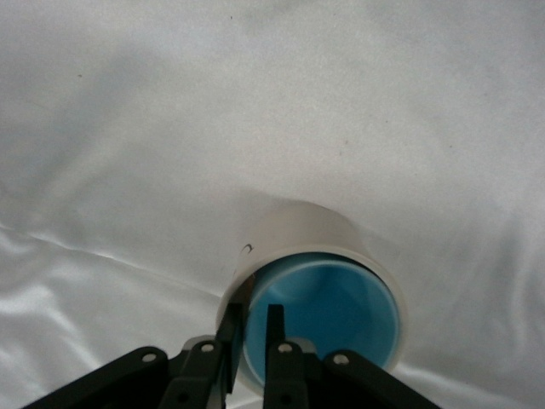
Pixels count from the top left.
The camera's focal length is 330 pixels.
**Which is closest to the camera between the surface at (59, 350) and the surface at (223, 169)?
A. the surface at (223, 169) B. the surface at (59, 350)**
A. the surface at (223, 169)

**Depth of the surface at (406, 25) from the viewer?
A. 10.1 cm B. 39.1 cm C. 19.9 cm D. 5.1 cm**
C. 19.9 cm

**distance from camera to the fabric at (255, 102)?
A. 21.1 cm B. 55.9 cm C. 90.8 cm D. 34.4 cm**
A. 21.1 cm

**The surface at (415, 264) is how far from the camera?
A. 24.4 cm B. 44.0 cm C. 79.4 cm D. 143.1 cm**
A. 24.4 cm

